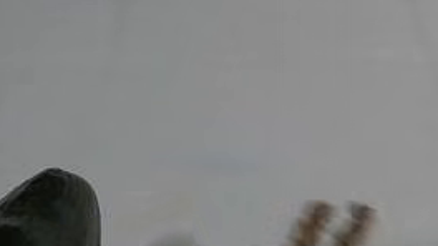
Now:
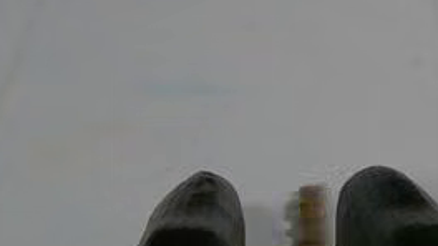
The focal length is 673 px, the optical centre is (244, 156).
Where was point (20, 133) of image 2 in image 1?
[111, 206]
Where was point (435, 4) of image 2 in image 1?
out of view
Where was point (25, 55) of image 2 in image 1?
[104, 138]
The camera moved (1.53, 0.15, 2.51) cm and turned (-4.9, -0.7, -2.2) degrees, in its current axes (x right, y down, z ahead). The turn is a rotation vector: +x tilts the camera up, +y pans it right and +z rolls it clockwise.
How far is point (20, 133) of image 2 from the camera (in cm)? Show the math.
Match in image 1: (111, 206)
Lens distortion: small
With the camera's turn undone = (111, 206) rotated by (4.9, 0.7, 2.2) degrees = (119, 143)
Shift in x = 119 - 20 = 99 px
Pixels from centre = 119 - 244 = -125 px
Depth = (focal length * move right - pixels from centre * move ahead) / shift = (673 * 1.53 - (-125) * 2.51) / 99 = (1029.69 - (-313.75)) / 99 = 1343.44 / 99 = 13.6 cm
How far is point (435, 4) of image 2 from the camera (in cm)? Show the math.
Match in image 1: out of view, so can't triangulate
Depth by eye ~ 18.8 cm
